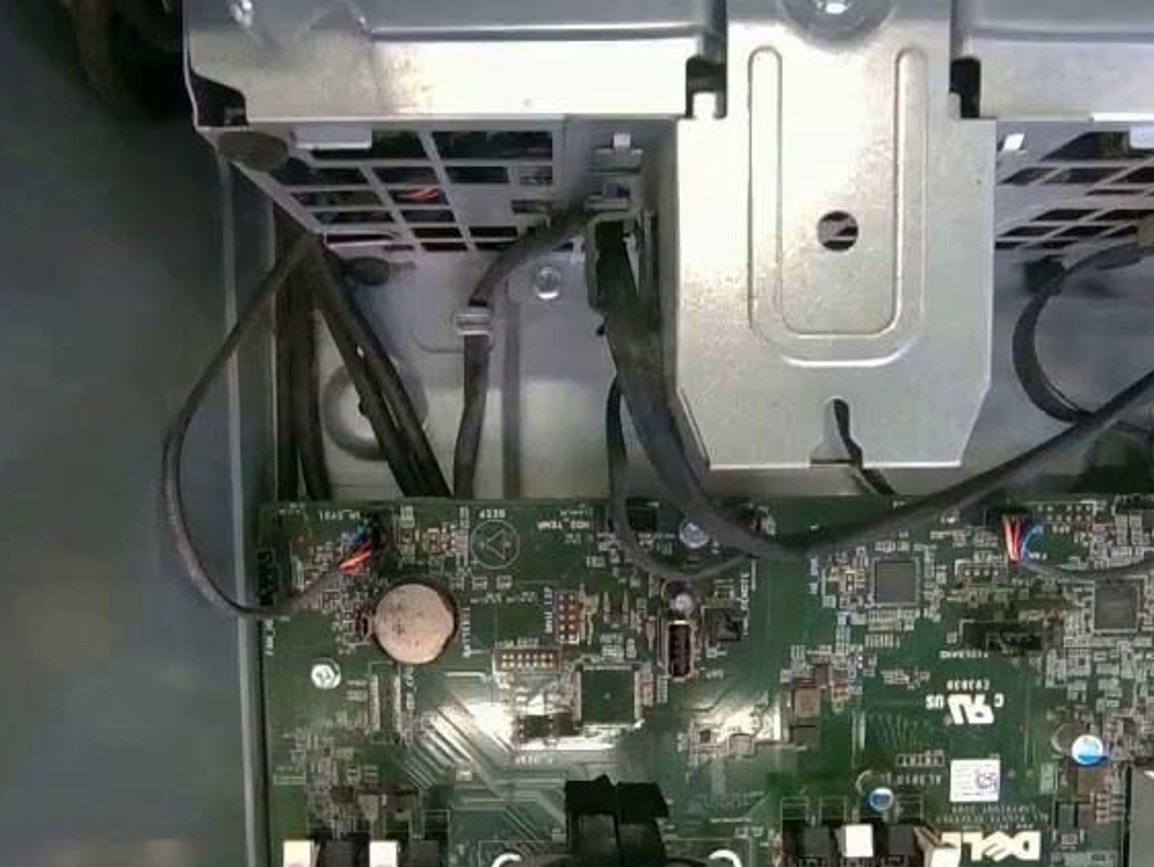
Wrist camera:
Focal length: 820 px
Could you tell me the width of the round coin battery? Tell me briefly. Close to 22 mm.
How far is the bare metal drive cage at pixel [836, 270] located from the round coin battery at pixel [409, 619]? Tell me briefly. I'd say 131 mm.
Depth reading at the bare metal drive cage? Use a full sentence. The camera is 123 mm from the bare metal drive cage.
depth from camera for the round coin battery
Tell me briefly. Close to 203 mm.
